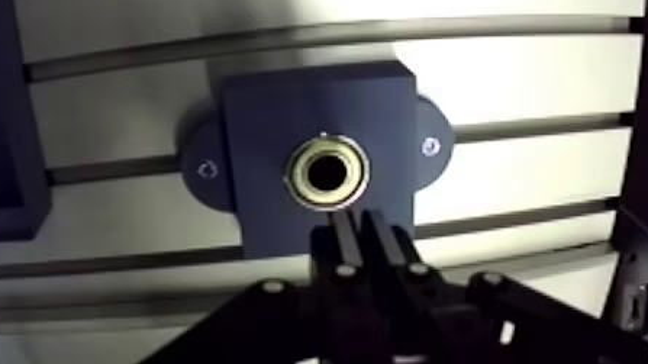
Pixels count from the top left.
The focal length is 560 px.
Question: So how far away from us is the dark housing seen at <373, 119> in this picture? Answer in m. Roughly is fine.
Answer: 0.21 metres

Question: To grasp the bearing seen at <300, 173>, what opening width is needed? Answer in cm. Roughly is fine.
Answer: 3 centimetres

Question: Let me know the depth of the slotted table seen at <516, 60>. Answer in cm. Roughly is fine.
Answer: 23 centimetres

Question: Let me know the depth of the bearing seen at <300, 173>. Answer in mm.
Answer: 220 millimetres

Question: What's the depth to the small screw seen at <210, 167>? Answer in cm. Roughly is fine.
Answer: 24 centimetres

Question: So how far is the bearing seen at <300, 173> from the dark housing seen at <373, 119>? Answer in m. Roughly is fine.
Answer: 0.04 metres

